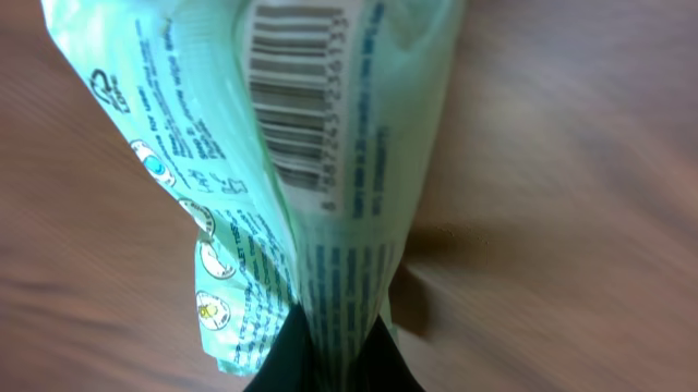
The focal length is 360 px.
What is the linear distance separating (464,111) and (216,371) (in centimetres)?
13.6

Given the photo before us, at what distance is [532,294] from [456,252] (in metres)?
0.027

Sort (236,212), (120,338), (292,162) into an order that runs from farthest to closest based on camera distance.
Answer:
(120,338)
(236,212)
(292,162)

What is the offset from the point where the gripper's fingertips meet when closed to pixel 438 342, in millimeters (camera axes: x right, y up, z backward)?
(32, -15, -25)

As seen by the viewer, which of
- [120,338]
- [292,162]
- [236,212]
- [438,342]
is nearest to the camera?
[292,162]

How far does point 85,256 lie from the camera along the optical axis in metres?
0.139

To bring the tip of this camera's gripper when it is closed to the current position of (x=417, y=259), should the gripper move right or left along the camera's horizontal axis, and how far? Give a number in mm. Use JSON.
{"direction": "right", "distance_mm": 23}

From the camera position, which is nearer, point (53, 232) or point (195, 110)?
point (195, 110)

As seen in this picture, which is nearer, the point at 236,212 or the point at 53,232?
the point at 236,212

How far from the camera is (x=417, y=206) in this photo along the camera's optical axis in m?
0.109

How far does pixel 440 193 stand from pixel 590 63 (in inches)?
1.96

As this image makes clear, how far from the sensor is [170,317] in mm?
140

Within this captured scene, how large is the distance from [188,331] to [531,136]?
5.54 inches

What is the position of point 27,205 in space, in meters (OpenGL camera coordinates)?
(-0.125, -0.004, -0.137)

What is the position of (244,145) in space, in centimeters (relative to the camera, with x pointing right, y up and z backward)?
(-2.3, 1.1, -8.1)

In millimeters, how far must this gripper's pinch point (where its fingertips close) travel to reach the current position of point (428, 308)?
35

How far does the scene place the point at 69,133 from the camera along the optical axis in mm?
124

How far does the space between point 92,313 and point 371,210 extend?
5.67 inches

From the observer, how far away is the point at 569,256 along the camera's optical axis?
0.337 ft

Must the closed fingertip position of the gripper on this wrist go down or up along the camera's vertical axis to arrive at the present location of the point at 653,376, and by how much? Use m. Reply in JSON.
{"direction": "down", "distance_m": 0.021}

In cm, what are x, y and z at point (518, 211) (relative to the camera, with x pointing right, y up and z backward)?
(5.0, -0.5, -10.2)

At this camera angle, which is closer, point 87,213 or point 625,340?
point 625,340

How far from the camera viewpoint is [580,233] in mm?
100

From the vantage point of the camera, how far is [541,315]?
0.360 feet

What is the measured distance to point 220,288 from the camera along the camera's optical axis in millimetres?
109

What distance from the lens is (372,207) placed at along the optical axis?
0.070 metres

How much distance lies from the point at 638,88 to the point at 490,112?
0.115 feet
